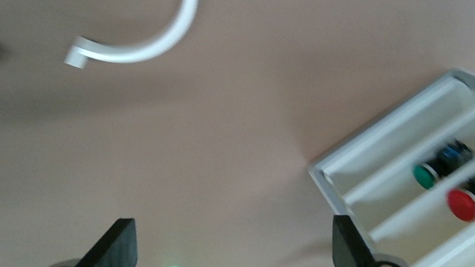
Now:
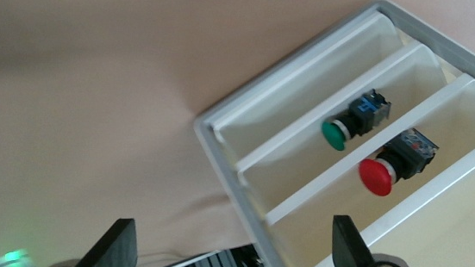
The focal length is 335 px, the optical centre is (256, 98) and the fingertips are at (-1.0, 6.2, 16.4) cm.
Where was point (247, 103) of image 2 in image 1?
[350, 152]
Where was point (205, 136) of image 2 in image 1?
[318, 178]
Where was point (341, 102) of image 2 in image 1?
[429, 149]
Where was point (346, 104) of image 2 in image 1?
[434, 152]
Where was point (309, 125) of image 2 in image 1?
[403, 168]
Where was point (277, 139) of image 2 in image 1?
[376, 178]
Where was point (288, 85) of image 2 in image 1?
[382, 139]
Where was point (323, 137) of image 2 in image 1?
[415, 179]
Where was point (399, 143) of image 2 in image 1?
out of view
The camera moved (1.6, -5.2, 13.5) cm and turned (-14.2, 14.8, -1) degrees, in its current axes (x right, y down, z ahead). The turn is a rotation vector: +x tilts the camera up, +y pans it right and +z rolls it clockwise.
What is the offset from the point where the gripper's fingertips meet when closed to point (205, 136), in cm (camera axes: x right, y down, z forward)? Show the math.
Same point in image 1: (318, 178)
Lens distortion: small
With the camera's turn undone = (318, 178) rotated by (14.2, -14.8, 1) degrees = (229, 93)
Parallax in y = 93 - 136 = -43 px
Pixels from centre = 93 - 98 = -5 px
Depth = (focal length * move down - pixels from centre * move ahead) / parallax = (335 * (-5.2) - (-5) * 13.5) / (-43) = (-1742 - (-67.5)) / (-43) = -1674.5 / (-43) = 38.9 cm
Right of the camera = (x - centre x) * depth / focal length = (205 - 256) * 38.9 / 335 = -5.9 cm
Down from the camera = (y - centre y) * depth / focal length = (136 - 98) * 38.9 / 335 = 4.4 cm
Offset = (right, down, depth) - fingertips = (-5.9, 4.4, 38.9) - (-1.0, 6.2, 16.4) = (-4.9, -1.8, 22.5) cm
Would the fingertips close on that exact spot? no
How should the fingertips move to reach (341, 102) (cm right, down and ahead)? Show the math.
Same point in image 1: (429, 149)
Lens distortion: small
With the camera's turn undone = (429, 149) rotated by (14.2, -14.8, 1) degrees = (329, 66)
Parallax in y = 66 - 102 = -36 px
Pixels from centre = 66 - 98 = -32 px
Depth = (focal length * move down - pixels from centre * move ahead) / parallax = (335 * (-5.2) - (-32) * 13.5) / (-36) = (-1742 - (-432)) / (-36) = -1310 / (-36) = 36.4 cm
Right of the camera = (x - centre x) * depth / focal length = (341 - 256) * 36.4 / 335 = 9.2 cm
Down from the camera = (y - centre y) * depth / focal length = (102 - 98) * 36.4 / 335 = 0.4 cm
Offset = (right, down, depth) - fingertips = (9.2, 0.4, 36.4) - (-1.0, 6.2, 16.4) = (10.2, -5.8, 20.0) cm
Would the fingertips close on that exact spot? no
